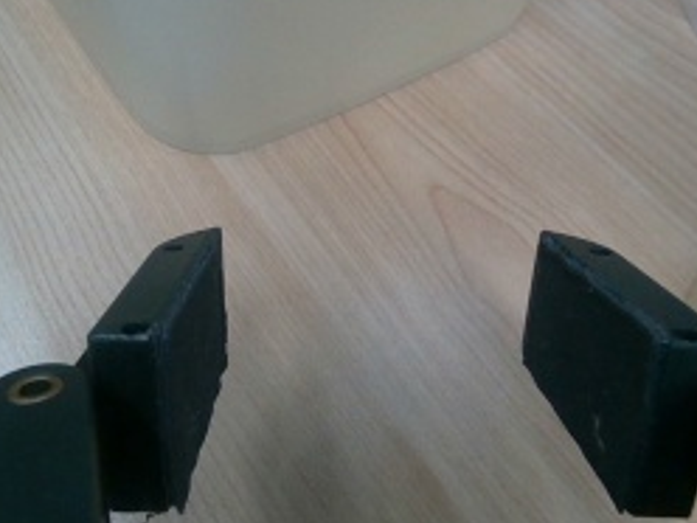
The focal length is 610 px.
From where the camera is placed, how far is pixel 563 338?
0.094 metres

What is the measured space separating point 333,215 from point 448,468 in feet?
0.222

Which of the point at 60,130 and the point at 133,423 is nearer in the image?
the point at 133,423

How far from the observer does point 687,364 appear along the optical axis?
0.072 meters

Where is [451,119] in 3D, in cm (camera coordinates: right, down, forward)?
(3.0, -4.2, 18.3)

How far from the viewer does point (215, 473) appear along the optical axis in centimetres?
12.4

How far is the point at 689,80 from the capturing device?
0.679ft

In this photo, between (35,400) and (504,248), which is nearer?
(35,400)

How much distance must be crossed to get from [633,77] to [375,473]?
15.6cm

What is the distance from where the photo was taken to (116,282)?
0.142m

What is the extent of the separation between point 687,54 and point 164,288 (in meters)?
0.208

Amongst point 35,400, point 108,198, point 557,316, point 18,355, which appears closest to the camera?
point 35,400

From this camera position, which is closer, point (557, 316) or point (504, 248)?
point (557, 316)

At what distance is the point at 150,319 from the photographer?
0.235 feet

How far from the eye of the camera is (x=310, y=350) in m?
0.141

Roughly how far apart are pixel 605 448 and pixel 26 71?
173 mm

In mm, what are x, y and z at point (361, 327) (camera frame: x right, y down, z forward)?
(3, 16, 145)

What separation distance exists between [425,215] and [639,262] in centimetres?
5.8

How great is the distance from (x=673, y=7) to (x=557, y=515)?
0.190 meters

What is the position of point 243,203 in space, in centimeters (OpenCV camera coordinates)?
(-2.8, -1.5, 15.8)

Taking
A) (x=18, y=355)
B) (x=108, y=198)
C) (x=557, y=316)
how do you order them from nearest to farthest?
1. (x=557, y=316)
2. (x=18, y=355)
3. (x=108, y=198)

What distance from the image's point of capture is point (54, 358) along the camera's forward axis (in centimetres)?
13.1

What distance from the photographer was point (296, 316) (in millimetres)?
144
